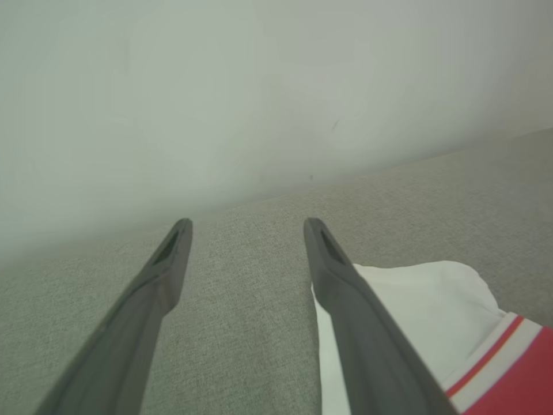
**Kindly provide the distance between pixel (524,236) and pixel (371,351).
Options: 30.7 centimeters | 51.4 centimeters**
30.7 centimeters

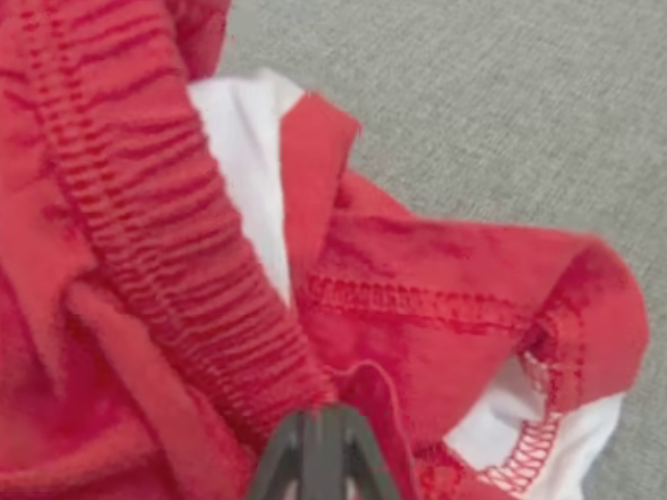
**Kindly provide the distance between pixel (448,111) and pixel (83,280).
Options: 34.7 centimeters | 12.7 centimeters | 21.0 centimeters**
12.7 centimeters

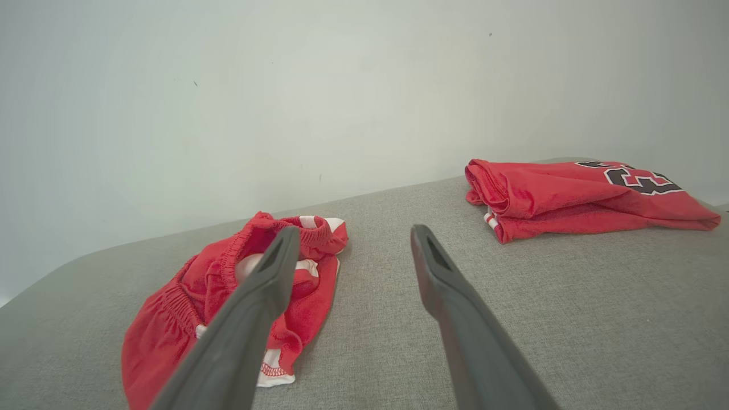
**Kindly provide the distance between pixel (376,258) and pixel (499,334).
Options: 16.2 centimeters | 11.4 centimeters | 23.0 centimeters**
23.0 centimeters

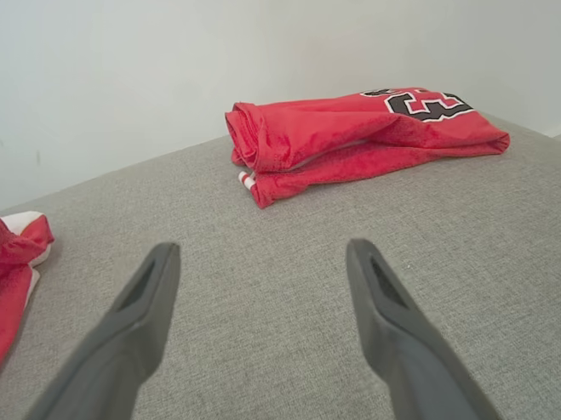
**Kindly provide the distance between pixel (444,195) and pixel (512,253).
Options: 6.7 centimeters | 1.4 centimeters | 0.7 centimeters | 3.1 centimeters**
6.7 centimeters

